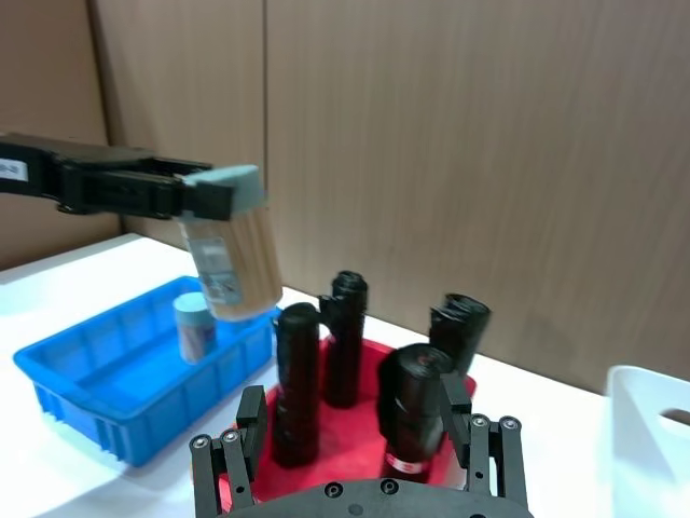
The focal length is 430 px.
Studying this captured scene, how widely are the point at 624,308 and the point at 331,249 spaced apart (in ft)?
1.342

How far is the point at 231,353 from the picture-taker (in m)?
0.488

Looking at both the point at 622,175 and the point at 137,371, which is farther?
the point at 137,371

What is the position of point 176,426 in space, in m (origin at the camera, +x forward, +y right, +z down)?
(0.430, -0.170, 0.170)

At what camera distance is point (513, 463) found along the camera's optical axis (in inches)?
4.80

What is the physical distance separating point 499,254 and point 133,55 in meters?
0.724

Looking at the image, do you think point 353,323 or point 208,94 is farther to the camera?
point 208,94

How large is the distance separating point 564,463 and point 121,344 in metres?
0.536

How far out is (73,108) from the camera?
2.602 ft

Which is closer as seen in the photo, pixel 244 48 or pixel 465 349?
pixel 465 349

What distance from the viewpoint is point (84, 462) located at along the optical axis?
406mm

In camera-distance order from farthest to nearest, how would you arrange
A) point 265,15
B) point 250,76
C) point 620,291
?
point 250,76 > point 265,15 > point 620,291

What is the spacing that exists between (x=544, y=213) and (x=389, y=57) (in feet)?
0.913

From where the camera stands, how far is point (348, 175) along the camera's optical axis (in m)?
0.632

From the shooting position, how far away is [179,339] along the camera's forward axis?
1.941ft

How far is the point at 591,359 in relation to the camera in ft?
1.771

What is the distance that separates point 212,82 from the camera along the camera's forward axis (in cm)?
70.0

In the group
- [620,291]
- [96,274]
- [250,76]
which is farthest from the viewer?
[96,274]

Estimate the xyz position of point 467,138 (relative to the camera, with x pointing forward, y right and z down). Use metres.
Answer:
(0.532, 0.156, -0.152)

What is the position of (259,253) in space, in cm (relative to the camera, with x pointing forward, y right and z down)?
(23.7, -4.7, -0.4)

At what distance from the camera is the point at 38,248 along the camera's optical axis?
794 mm

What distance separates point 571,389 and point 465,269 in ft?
0.686

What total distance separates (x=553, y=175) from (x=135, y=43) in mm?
731
